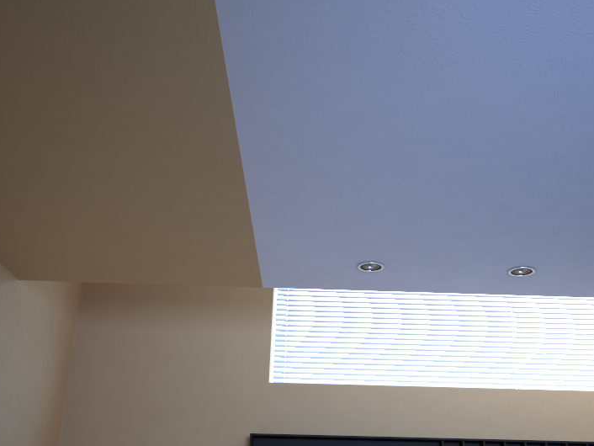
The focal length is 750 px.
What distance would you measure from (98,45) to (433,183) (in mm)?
2100

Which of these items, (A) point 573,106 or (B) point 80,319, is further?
(B) point 80,319

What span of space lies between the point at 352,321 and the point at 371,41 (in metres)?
5.45

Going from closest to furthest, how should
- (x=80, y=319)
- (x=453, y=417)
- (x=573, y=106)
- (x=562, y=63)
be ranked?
1. (x=562, y=63)
2. (x=573, y=106)
3. (x=453, y=417)
4. (x=80, y=319)

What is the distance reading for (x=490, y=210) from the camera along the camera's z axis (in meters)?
4.85

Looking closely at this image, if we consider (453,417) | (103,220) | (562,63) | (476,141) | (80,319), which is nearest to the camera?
(562,63)

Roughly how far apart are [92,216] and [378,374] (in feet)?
13.5

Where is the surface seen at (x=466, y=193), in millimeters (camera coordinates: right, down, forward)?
(1059, -187, 4631)

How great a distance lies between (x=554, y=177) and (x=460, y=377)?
425cm

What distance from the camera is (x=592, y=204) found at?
4709 mm

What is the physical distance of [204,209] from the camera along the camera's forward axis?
16.5 feet

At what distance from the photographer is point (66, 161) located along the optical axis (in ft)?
14.7

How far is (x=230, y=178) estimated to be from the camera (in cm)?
459

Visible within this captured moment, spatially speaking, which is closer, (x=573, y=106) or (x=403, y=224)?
(x=573, y=106)

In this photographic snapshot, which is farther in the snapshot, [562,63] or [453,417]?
[453,417]

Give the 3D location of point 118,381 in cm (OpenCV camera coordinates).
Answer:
(-187, 166, 782)

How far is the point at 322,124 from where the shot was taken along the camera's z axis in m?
3.98

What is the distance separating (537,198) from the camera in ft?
15.3

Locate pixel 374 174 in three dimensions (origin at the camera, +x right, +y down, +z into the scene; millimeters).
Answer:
(465, -287, 4459)

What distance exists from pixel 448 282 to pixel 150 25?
368 cm

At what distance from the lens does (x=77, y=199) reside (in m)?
4.95

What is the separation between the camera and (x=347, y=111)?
3.84 m

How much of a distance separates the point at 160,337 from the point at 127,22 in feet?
17.1
